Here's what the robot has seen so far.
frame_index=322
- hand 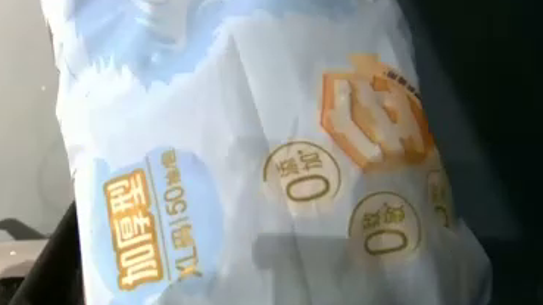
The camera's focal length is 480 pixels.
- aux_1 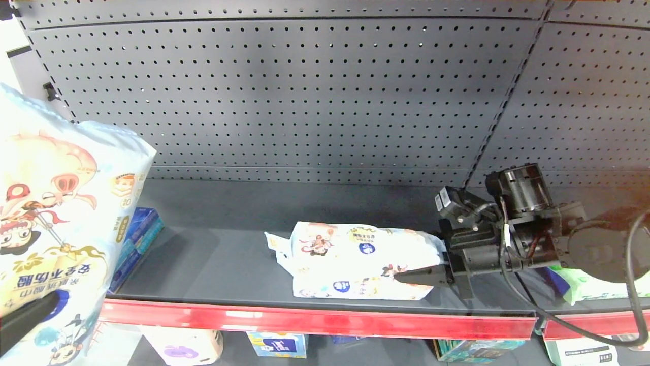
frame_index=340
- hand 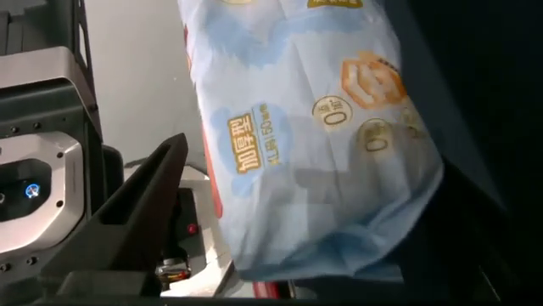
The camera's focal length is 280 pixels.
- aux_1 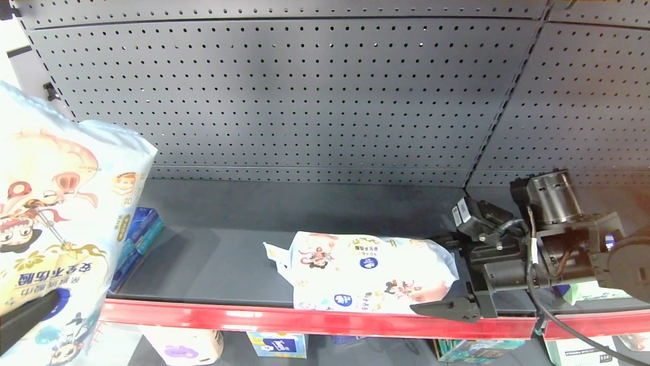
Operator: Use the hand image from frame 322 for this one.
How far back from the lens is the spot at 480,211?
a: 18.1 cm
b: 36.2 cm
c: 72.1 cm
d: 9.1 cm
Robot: a: 18.1 cm
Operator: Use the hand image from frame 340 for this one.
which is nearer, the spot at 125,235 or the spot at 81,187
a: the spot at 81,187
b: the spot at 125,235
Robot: b: the spot at 125,235
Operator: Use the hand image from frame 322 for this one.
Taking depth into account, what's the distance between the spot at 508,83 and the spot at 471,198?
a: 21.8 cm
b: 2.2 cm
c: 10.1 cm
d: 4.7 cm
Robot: d: 4.7 cm
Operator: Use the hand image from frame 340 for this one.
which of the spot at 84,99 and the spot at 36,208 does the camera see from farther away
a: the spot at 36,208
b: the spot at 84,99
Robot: b: the spot at 84,99
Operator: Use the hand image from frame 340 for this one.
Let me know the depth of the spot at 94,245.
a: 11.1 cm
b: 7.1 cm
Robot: b: 7.1 cm
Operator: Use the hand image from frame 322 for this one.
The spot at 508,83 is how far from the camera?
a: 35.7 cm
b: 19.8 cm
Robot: b: 19.8 cm
